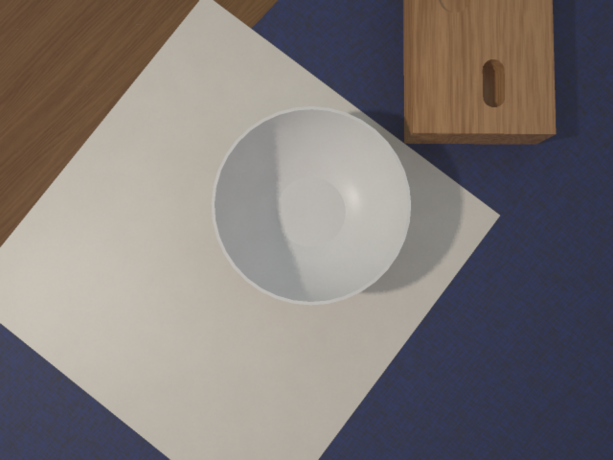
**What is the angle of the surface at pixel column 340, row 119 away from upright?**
12 deg.

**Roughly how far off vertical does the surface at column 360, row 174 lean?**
45 deg.

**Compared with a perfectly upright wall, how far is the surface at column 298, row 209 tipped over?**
90 deg.

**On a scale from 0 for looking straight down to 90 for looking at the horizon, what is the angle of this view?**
4 deg.

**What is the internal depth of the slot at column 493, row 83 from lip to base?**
1.9 cm.

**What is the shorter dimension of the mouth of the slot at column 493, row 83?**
2.3 cm.

